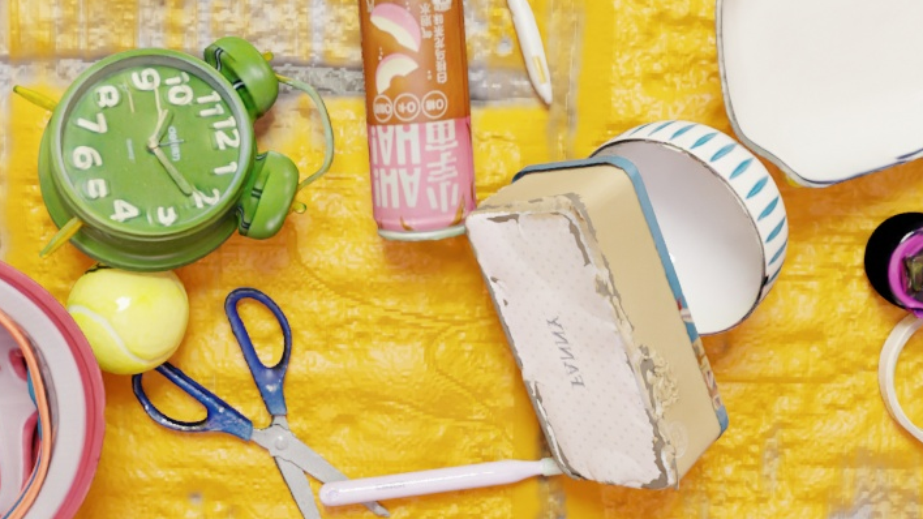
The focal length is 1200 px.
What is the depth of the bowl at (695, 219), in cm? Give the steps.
Edge pixels: (636, 126), (748, 317)
Physical span ~ 11.9 cm
Span in the image = sqrt((748 - 636)**2 + (317 - 126)**2) = 221 px
Distance = focal length * physical span / span in the image = 1200 * 11.9 / 221 = 64.6 cm
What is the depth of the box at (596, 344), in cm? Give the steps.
Edge pixels: (537, 165), (662, 489)
Physical span ~ 18.4 cm
Span in the image = sqrt((662 - 537)**2 + (489 - 165)**2) = 347 px
Distance = focal length * physical span / span in the image = 1200 * 18.4 / 347 = 63.6 cm
